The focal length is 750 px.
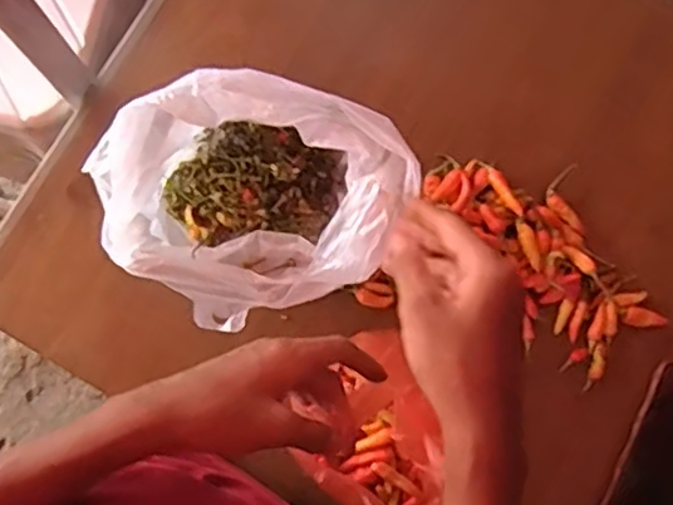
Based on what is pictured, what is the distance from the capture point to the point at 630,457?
2.234ft

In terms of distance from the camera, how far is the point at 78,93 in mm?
741

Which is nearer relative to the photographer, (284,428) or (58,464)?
(58,464)

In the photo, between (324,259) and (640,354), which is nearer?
(324,259)

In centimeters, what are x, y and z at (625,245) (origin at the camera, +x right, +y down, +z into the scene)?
(27.1, -0.7, 71.8)

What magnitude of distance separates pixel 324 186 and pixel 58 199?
260 millimetres

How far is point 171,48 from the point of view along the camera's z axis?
2.459 feet

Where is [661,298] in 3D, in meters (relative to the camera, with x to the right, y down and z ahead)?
(0.298, 0.042, 0.707)

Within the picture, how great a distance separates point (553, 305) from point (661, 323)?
95mm

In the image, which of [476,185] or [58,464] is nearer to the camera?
[58,464]

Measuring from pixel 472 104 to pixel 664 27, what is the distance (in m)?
0.184

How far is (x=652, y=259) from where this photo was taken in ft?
2.345

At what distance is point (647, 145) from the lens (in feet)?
2.339

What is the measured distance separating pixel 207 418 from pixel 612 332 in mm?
421

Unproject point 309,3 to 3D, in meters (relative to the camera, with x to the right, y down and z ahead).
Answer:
(-0.028, -0.255, 0.763)

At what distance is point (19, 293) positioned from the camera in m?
0.693

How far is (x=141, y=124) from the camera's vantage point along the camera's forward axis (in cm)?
61.9

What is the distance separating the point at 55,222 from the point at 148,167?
14.4cm

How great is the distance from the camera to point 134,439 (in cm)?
39.4

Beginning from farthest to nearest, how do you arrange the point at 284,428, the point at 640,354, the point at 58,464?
the point at 640,354 → the point at 284,428 → the point at 58,464

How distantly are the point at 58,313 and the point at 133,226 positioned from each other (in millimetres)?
137

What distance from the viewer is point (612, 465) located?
26.25 inches

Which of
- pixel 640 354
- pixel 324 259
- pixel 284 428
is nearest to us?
pixel 284 428
